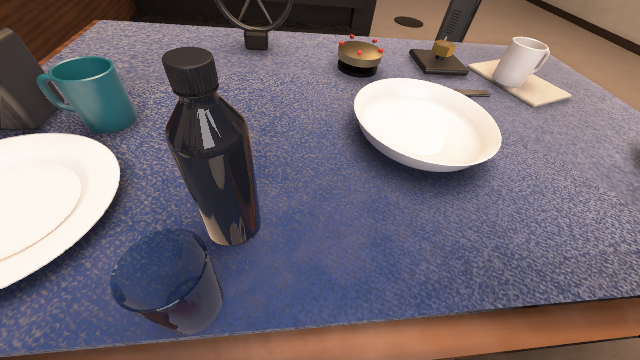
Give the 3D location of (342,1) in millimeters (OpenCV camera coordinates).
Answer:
(186, -1479, 2159)

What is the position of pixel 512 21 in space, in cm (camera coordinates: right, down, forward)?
(289.6, -238.5, 392.0)

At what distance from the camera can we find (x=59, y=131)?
0.431 m

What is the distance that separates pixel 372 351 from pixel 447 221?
0.682 feet

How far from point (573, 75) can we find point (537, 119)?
37.6cm

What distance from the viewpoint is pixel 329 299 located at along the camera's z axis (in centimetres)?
29.5

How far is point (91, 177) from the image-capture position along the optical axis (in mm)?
355

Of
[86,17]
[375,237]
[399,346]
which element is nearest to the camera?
[399,346]

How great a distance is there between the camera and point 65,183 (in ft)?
1.177

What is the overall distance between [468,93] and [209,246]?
658 millimetres

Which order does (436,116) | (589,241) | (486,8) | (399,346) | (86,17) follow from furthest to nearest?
(486,8) > (86,17) > (436,116) > (589,241) > (399,346)

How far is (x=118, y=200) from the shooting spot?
1.163 feet

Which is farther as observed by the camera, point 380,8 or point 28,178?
point 380,8

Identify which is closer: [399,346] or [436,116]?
[399,346]

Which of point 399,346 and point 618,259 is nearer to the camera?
point 399,346

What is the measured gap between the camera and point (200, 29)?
0.759 meters

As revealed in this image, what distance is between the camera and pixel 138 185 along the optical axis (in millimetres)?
374

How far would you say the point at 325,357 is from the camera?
27.1 cm

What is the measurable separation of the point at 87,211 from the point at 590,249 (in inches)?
26.71

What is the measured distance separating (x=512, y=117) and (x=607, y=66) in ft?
13.036

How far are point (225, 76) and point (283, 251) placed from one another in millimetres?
456

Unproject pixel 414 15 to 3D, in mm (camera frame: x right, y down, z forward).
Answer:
(1325, -2306, 3653)

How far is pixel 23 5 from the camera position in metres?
1.209
